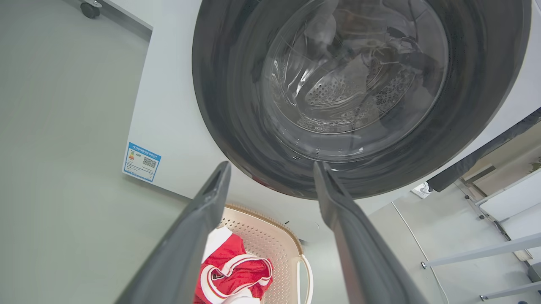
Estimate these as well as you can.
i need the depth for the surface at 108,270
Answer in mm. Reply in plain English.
I'd estimate 392mm.
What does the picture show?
A two-fingered gripper hovers in front of a white machine with a large round, dark-rimmed glass door, with a basket of red and white fabric below.
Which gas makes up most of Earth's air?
Nitrogen
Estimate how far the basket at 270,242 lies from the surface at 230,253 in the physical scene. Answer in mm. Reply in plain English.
Just about 108mm.
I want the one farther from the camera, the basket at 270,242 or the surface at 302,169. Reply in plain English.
The farther one is the basket at 270,242.
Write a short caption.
Gripper facing a washing machine
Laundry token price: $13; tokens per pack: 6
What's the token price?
The laundry token price is $13.
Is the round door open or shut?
The round door looks shut.
